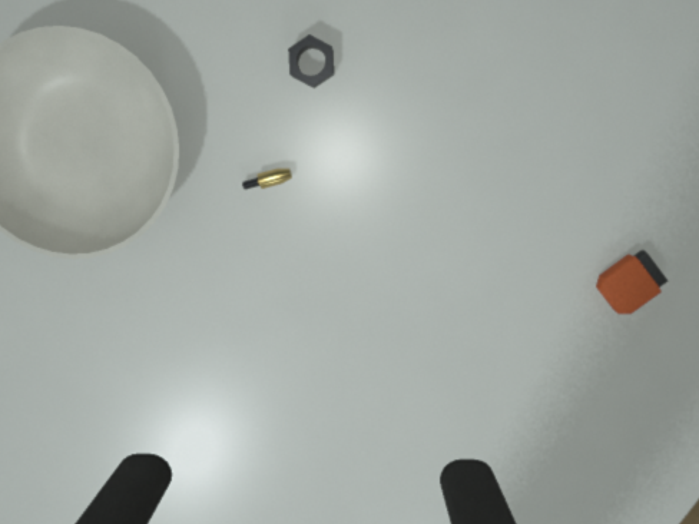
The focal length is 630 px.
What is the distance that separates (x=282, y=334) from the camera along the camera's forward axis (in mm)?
411

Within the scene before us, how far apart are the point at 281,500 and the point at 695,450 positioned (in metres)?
0.277

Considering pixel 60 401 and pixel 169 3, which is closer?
pixel 169 3

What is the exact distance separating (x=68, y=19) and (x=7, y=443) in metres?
0.284

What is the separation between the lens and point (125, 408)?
1.393 feet

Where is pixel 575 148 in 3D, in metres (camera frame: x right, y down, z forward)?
(0.137, -0.069, 0.384)

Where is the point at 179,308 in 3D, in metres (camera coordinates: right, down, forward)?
(-0.111, 0.030, 0.411)

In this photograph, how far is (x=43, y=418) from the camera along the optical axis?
428 mm

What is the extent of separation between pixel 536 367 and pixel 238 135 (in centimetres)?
24.1

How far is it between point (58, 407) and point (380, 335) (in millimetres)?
224

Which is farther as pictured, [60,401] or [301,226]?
[60,401]

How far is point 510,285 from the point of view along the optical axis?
0.401 metres

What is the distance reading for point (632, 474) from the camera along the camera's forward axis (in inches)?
16.57

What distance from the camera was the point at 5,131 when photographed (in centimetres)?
38.3

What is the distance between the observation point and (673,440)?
0.415 metres

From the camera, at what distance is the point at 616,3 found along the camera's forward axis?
36.8 centimetres
